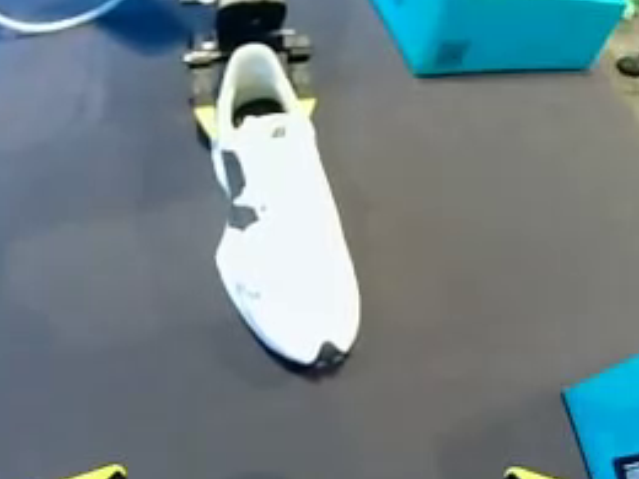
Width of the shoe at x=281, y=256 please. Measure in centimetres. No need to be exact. I'd say 9cm.
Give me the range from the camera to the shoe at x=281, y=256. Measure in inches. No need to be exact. About 16in.
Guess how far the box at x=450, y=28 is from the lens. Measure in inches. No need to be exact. Somewhere near 21in.
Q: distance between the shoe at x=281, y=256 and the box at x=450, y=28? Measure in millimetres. Just about 352mm.
